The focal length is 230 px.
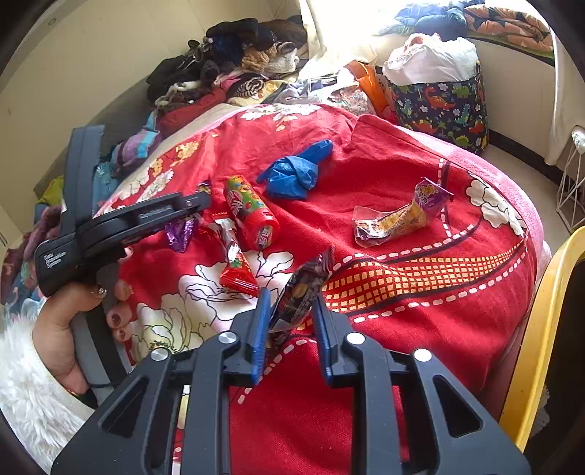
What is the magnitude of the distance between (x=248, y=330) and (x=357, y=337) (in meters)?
0.04

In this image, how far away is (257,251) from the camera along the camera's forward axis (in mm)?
192

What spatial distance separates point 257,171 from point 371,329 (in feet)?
0.75

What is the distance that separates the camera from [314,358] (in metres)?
0.11

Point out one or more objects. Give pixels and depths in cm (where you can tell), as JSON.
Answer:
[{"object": "glove", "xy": [292, 173], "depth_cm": 21.7}, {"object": "yellow-rimmed bin", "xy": [540, 310]}, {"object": "dinosaur-print basket", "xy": [438, 105], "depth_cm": 68.0}, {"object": "candy tube", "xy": [250, 215], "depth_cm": 18.5}, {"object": "clear snack bag", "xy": [398, 217]}, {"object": "dark wrapper", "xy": [305, 285], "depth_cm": 10.5}]

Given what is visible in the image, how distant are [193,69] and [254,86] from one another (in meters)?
0.50

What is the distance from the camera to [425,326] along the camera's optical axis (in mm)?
107

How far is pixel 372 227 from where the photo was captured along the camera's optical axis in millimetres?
164

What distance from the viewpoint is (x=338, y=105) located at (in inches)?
42.64

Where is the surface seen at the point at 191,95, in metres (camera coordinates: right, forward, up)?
(-0.708, 1.241, 1.024)

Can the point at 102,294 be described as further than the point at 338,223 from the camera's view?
No

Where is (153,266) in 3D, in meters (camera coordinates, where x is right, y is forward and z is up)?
(-0.139, 0.195, -0.027)

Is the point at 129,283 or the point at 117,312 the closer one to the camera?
the point at 117,312

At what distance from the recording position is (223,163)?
317 millimetres

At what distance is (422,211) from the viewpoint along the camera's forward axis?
14.7cm

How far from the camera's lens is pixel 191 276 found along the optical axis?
0.17 meters

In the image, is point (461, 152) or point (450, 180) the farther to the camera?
point (461, 152)

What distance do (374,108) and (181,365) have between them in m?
1.60
